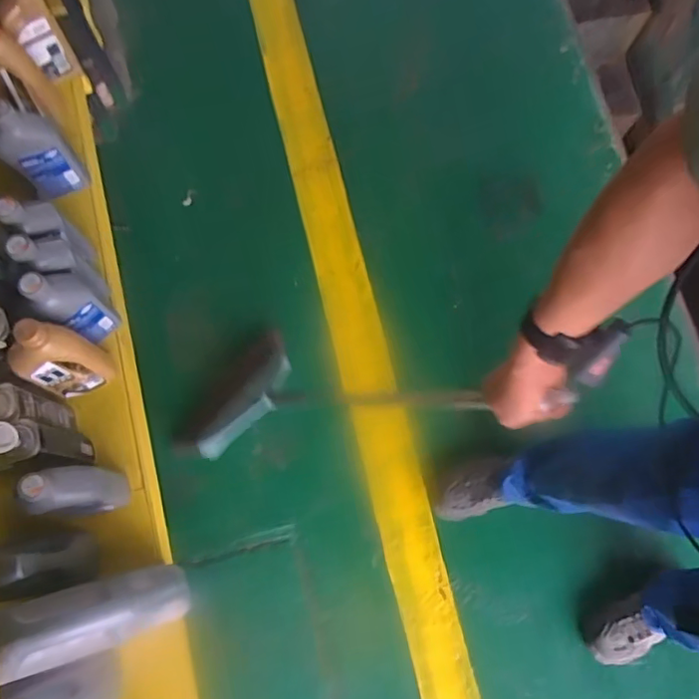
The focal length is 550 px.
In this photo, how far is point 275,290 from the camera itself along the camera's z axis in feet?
4.832

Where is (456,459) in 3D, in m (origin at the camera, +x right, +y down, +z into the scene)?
(0.231, 0.238, 1.166)

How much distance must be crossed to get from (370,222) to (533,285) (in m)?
0.451

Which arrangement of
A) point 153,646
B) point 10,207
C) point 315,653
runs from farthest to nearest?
point 315,653 > point 153,646 > point 10,207

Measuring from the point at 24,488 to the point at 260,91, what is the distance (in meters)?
1.474

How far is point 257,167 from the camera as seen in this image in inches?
67.58

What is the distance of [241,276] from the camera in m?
1.485

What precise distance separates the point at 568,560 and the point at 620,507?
47.4 cm

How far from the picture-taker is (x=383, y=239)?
1.455 meters

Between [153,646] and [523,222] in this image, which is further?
[523,222]

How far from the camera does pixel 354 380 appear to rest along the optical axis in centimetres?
127.5

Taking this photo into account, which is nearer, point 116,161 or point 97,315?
point 97,315

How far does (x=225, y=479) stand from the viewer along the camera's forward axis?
1165 millimetres

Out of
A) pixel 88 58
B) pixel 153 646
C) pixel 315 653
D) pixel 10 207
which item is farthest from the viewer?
pixel 88 58

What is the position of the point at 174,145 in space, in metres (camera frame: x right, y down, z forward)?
(-0.487, -0.566, 1.627)

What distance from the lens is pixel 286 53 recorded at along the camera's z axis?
1568mm

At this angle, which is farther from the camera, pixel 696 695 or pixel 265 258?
pixel 265 258

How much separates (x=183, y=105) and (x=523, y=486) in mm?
1384

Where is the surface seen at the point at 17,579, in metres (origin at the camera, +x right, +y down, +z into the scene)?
(-0.436, 0.303, 0.724)

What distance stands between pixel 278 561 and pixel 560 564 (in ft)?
1.969

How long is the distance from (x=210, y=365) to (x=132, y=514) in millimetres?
433

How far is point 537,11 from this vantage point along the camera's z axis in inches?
62.24

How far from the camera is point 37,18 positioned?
3.604 ft
